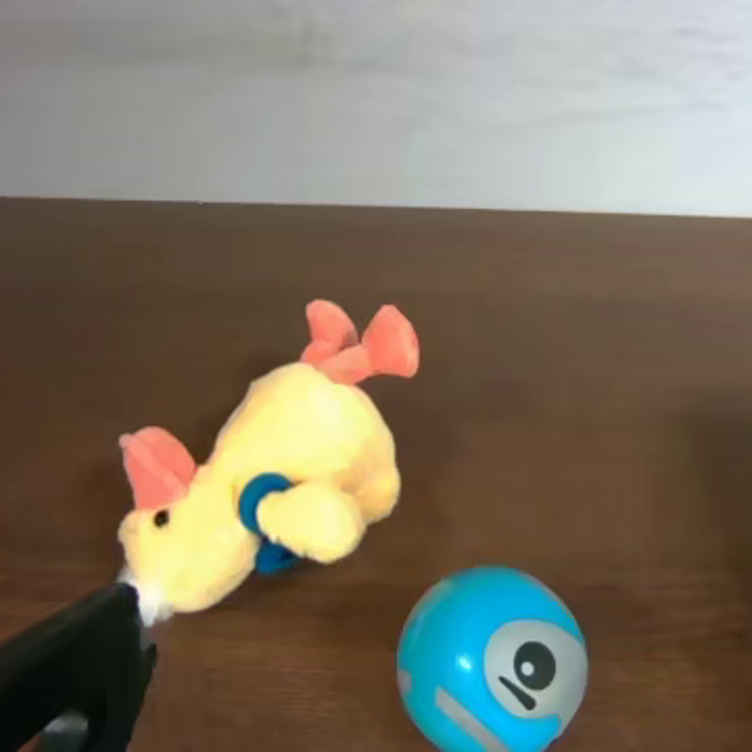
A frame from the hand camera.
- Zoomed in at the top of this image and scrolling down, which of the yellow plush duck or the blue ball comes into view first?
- The yellow plush duck
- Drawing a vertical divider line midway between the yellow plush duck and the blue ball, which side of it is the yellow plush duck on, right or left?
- Left
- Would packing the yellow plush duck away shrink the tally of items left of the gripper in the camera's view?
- Yes
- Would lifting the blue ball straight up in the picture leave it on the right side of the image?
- Yes
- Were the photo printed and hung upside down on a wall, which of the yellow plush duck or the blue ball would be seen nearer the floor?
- The yellow plush duck
